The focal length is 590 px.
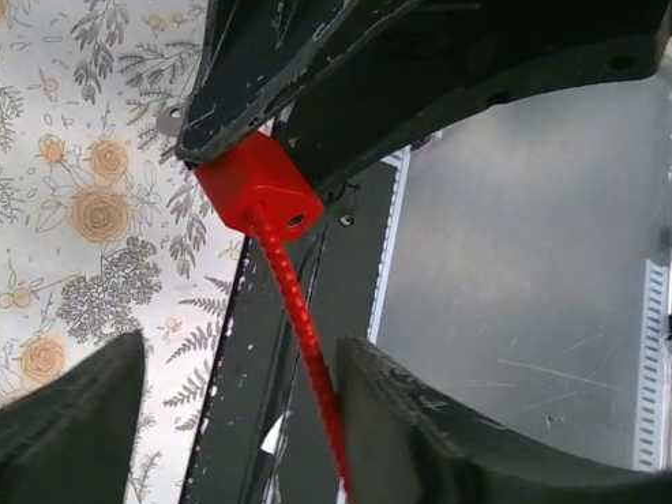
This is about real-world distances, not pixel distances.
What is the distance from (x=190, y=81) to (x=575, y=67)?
33.7 centimetres

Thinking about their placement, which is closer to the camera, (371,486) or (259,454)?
(371,486)

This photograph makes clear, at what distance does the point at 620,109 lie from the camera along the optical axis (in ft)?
2.435

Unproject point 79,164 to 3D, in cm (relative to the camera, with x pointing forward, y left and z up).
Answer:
(39.1, 17.9, 6.2)

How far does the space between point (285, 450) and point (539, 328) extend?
29.6cm

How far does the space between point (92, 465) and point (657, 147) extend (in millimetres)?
809

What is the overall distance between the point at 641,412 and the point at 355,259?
383mm

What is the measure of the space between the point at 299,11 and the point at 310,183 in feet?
0.181

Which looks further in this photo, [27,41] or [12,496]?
[27,41]

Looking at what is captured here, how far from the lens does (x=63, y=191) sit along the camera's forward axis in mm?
381

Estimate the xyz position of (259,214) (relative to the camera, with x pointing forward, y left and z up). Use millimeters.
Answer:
(159, 21, 10)

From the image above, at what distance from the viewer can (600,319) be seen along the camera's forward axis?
0.652m

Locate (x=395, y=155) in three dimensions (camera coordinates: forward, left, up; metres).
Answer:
(0.543, -0.051, 0.086)

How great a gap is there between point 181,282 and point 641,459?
1.713 feet

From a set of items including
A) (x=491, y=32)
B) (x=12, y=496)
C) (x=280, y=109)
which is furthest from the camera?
(x=491, y=32)

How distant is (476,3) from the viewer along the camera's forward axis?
18.2 centimetres

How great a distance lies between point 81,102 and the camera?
400 mm

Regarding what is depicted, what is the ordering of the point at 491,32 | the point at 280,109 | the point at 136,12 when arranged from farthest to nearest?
the point at 136,12
the point at 491,32
the point at 280,109

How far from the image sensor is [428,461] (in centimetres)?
7.9

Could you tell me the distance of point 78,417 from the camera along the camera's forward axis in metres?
0.087

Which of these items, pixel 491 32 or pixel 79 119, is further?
pixel 79 119

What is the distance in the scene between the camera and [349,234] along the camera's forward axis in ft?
1.633

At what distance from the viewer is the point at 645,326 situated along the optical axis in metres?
0.691
